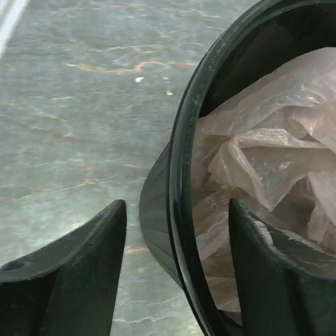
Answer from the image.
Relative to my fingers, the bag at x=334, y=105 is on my right.
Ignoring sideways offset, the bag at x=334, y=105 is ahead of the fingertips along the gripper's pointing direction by 2 in.
